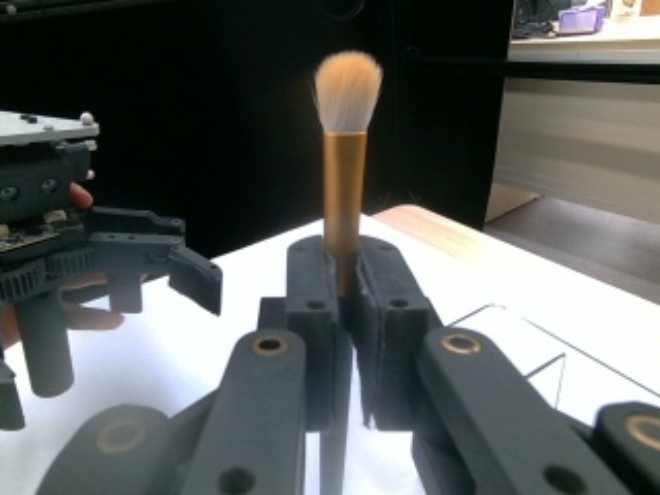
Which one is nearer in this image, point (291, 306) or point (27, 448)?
point (291, 306)

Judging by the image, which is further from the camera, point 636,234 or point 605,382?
point 636,234

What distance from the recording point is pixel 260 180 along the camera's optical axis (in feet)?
4.561

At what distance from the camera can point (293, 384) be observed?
6.1 cm

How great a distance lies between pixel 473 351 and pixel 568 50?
4.432ft

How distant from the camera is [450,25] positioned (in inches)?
47.64

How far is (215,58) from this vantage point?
1.185 m

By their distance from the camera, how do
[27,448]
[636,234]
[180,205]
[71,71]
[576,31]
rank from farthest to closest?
[636,234] > [576,31] > [180,205] > [71,71] > [27,448]

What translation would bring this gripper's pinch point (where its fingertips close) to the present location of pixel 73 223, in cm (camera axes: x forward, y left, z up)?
(11.1, 13.5, 2.1)

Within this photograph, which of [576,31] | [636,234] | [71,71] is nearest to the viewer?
[71,71]

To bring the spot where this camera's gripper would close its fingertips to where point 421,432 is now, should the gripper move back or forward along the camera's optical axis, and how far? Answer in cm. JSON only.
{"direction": "back", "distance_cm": 3.4}

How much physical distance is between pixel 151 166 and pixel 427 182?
0.848 m

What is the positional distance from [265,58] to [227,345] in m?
1.073

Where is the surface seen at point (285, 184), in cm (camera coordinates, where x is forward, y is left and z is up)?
(144.0, 14.5, 20.3)

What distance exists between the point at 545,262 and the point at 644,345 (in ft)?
0.449

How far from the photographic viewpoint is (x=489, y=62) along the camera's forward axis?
1.138 metres

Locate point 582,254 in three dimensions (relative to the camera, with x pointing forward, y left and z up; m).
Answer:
(1.643, -0.891, -0.026)

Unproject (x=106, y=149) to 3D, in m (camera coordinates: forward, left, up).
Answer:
(1.115, 0.579, 0.253)

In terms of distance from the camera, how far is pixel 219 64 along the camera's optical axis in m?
1.198

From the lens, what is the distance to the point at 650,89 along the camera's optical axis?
48.24 inches

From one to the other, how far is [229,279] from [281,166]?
964mm

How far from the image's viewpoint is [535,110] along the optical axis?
1.500 m

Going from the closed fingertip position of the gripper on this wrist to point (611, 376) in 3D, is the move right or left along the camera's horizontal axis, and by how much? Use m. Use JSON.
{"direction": "right", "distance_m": 0.193}

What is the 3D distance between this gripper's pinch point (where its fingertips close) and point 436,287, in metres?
0.344

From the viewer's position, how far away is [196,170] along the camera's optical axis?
4.159 ft

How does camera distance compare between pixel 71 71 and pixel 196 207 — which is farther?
pixel 196 207

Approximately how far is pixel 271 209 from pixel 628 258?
1.222 meters
